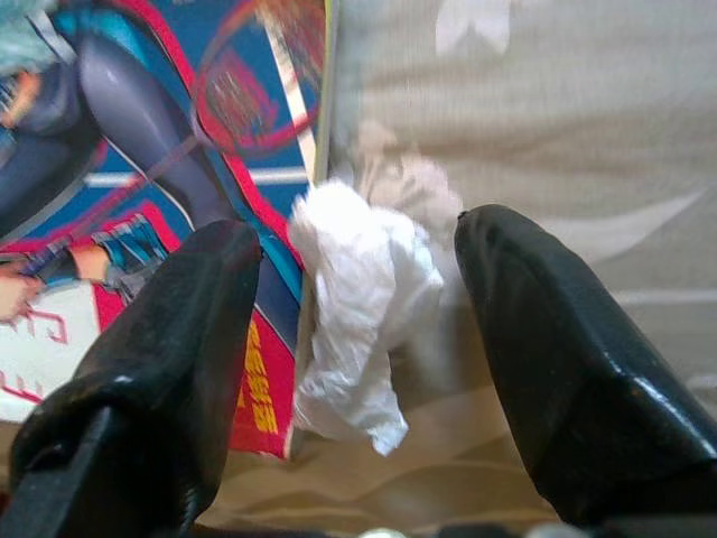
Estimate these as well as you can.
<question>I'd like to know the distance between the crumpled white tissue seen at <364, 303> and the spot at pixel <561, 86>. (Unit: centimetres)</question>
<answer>About 6.5 cm</answer>
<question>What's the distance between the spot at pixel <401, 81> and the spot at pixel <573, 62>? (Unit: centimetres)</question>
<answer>About 3.8 cm</answer>
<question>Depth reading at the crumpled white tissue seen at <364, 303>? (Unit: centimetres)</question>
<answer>About 8.6 cm</answer>
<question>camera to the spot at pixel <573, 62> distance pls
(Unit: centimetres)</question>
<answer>About 9.8 cm</answer>
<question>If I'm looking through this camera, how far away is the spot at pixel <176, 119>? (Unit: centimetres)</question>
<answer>About 11.7 cm</answer>
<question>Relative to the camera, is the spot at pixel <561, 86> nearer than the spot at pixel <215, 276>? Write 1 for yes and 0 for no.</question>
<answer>0</answer>
